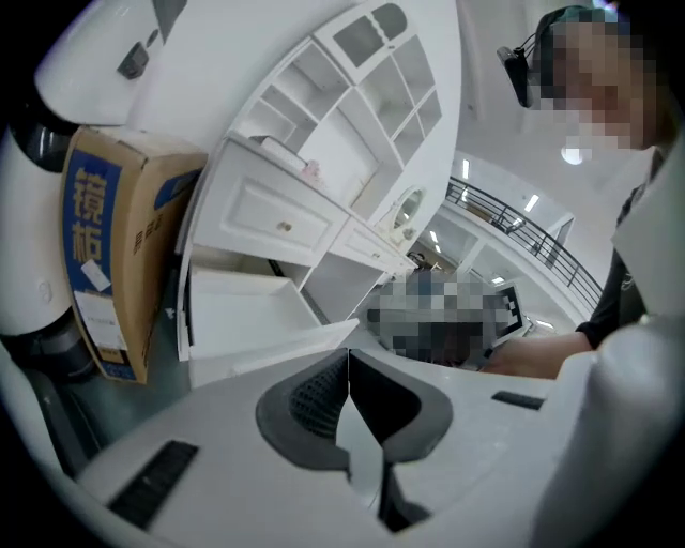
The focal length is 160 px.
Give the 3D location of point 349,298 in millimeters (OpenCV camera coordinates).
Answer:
(41, 189, 1165)

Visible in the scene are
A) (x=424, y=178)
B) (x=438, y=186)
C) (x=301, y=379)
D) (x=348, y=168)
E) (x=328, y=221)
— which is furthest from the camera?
(x=438, y=186)

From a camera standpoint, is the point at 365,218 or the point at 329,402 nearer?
the point at 329,402

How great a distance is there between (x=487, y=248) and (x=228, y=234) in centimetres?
499.9

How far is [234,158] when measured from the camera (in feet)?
0.746

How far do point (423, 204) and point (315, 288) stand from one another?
1.765m

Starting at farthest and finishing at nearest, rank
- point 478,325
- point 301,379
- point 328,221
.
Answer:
point 328,221
point 478,325
point 301,379

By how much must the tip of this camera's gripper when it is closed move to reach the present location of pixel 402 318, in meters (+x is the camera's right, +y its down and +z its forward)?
(0.059, -0.001, 0.063)

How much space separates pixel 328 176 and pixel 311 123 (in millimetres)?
403

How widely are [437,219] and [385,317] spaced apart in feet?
16.616

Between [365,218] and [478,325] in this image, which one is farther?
[365,218]

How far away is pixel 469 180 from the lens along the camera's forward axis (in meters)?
4.255

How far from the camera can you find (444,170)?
1773 mm

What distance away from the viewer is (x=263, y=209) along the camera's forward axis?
0.332 meters

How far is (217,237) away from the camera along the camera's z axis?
0.297m

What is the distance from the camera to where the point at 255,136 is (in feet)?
1.276

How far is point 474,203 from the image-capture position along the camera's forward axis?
137.39 inches

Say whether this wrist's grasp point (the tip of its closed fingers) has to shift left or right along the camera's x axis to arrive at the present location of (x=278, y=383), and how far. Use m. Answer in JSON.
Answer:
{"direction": "left", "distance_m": 0.040}

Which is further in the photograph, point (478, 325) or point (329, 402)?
point (478, 325)

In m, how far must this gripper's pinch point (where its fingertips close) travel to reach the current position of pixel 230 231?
0.359

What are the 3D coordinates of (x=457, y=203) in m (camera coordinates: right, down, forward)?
(3.125, -1.886, 3.705)

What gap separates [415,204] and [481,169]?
14.636ft

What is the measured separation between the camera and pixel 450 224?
3.863 meters

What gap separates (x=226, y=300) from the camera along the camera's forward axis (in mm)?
408

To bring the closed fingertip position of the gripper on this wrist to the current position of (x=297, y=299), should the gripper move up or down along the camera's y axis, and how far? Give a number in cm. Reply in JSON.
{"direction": "down", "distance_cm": 4.1}

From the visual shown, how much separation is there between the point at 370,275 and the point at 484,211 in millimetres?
4531

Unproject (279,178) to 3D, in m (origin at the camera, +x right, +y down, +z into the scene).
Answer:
(-0.138, -0.204, 0.307)
